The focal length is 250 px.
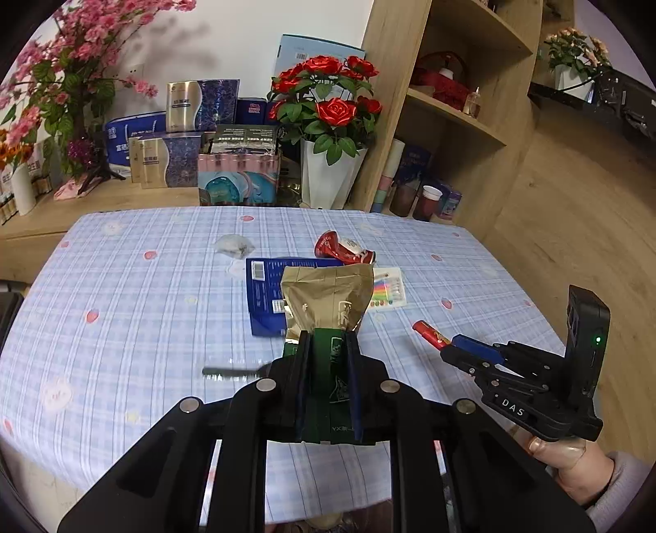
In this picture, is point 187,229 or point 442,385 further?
point 187,229

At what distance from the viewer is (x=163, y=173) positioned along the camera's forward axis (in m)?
0.596

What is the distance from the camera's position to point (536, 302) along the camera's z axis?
23.83 inches

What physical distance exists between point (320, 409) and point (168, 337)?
0.271m

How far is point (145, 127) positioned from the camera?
0.559m

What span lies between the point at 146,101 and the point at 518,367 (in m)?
1.154

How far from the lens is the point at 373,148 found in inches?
23.14

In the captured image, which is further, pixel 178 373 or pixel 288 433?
pixel 178 373

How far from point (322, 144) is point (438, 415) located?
1.714 feet

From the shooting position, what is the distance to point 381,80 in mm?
518

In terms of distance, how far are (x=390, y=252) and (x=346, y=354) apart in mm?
459

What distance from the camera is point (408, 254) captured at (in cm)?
54.9

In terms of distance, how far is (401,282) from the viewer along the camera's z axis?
0.425 meters

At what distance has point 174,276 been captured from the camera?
353 mm

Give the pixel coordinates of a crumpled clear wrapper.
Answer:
[233,245]

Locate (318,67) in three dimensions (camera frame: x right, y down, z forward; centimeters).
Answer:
(-1.5, -40.8, 37.8)

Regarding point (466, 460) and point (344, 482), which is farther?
point (344, 482)

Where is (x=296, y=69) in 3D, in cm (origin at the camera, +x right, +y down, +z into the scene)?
(-6.8, -46.9, 43.9)
